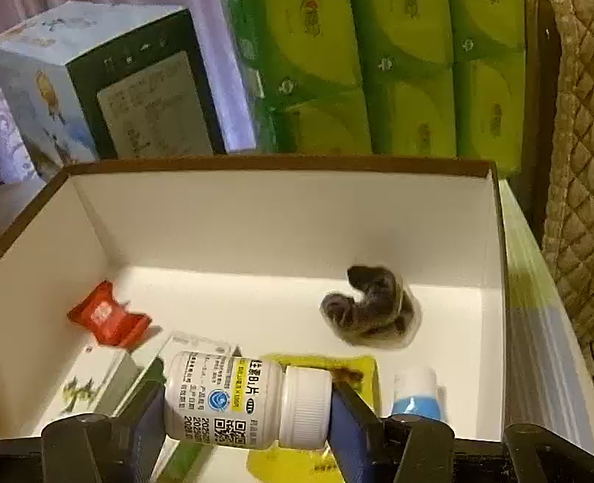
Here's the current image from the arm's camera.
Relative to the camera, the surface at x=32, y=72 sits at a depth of 45 centimetres.
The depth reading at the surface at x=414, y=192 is 37 centimetres.
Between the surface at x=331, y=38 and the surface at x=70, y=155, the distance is 27 centimetres.
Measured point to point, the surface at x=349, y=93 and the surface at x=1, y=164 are 149 centimetres apart.
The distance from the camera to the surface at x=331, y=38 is 39 centimetres.
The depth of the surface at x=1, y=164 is 154 centimetres.
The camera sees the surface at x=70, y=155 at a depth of 49 centimetres.
